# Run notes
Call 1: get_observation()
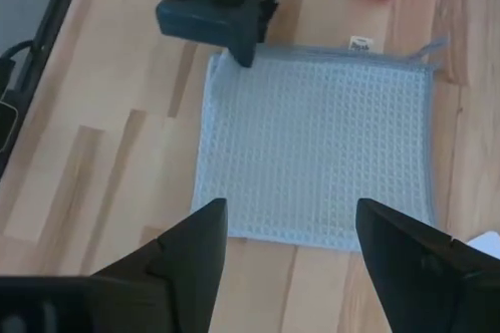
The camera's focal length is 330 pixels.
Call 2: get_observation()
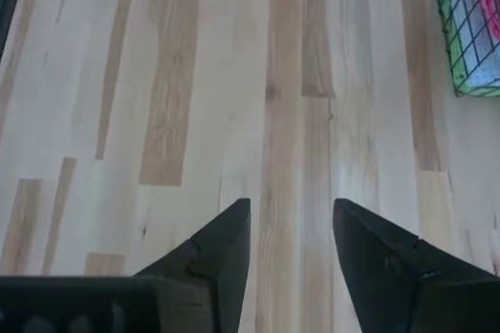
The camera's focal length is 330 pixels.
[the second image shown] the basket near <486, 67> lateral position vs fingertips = 0.22 m right.
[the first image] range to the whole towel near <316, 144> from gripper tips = 0.19 m.
